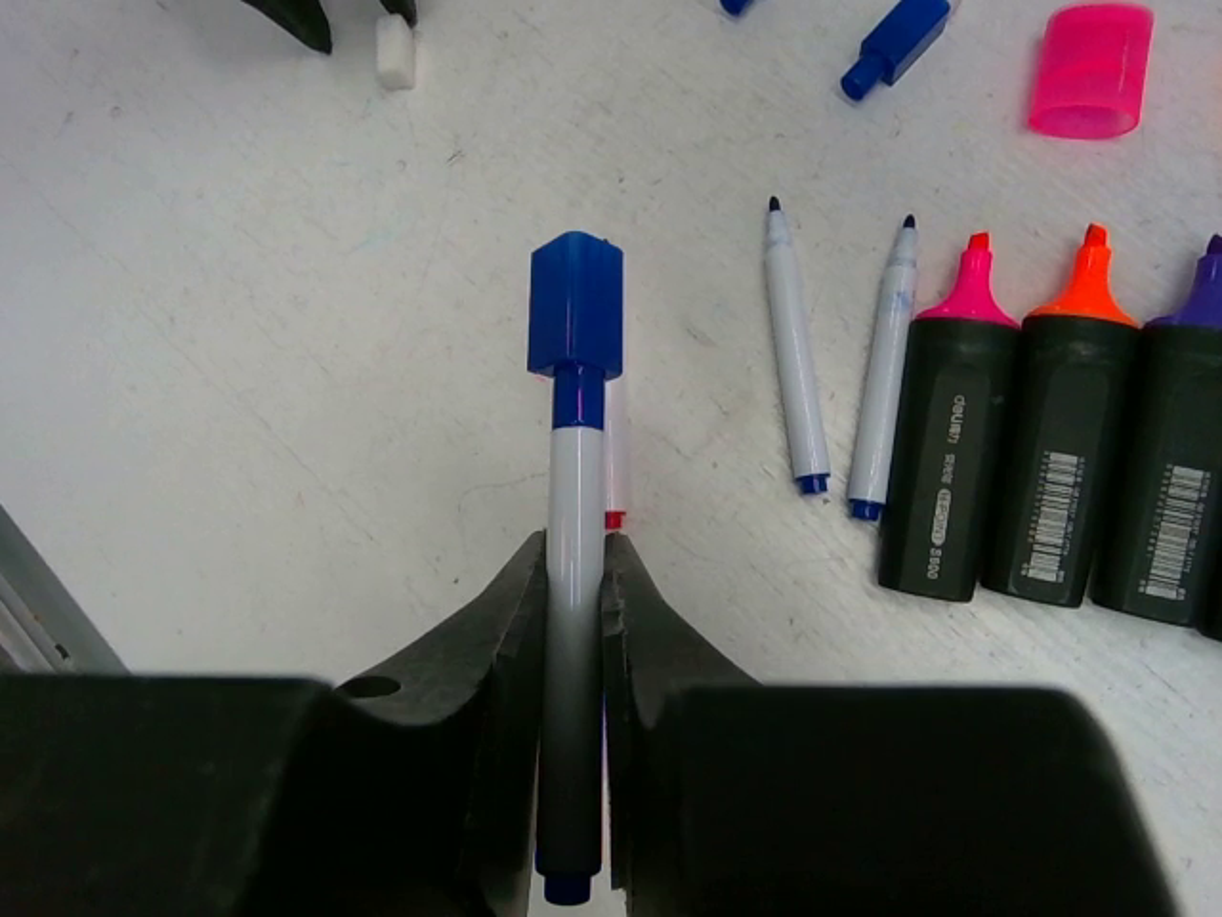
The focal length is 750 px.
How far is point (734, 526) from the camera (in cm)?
21.6
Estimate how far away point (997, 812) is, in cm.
3.1
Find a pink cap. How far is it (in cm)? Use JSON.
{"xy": [1089, 96], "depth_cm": 19.6}
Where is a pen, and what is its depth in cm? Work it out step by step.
Pixel: (795, 363)
Edge pixels: (772, 197), (815, 494)
Apparent size = sqrt((815 - 772)^2 + (494 - 197)^2) = 300 px
True size: about 8.8 cm
Distance = focal length * true size / apparent size = 750 * 8.8 / 300 = 22.0 cm
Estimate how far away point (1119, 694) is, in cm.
19.1
